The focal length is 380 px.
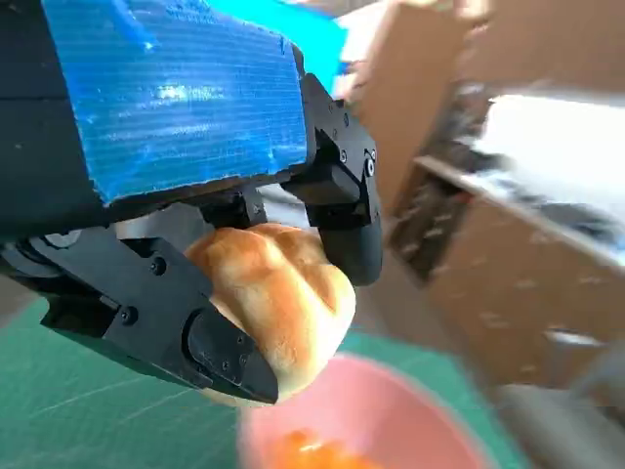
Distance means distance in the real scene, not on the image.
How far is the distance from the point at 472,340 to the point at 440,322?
247mm

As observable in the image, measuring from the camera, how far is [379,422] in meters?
0.34

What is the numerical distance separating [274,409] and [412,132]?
338.4 cm

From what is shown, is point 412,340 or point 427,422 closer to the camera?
point 427,422

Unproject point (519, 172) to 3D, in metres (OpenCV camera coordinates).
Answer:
(1.396, -0.433, 2.557)

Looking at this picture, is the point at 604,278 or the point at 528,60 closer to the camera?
the point at 604,278

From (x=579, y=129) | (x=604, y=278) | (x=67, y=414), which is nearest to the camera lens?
(x=67, y=414)

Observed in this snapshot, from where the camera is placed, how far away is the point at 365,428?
0.35 metres

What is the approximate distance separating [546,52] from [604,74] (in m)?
0.49

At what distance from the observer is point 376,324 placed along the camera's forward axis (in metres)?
2.01

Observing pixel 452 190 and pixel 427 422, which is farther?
pixel 452 190

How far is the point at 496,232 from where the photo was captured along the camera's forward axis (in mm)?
2179

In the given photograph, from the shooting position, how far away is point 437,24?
3.06m

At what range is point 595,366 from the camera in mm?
1245

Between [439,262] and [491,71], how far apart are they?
56.36 inches

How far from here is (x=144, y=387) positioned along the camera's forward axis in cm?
35.0

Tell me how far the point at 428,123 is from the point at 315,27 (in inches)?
102.97

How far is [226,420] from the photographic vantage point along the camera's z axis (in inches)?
13.78

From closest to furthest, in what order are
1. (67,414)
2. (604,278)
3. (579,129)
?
1. (67,414)
2. (604,278)
3. (579,129)

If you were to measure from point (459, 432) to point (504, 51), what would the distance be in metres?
3.01

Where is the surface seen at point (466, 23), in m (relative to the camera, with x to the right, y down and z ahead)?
(1.217, -1.672, 2.979)

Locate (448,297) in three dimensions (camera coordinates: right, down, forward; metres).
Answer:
(0.855, 0.377, 2.378)

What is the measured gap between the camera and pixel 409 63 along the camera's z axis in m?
3.22
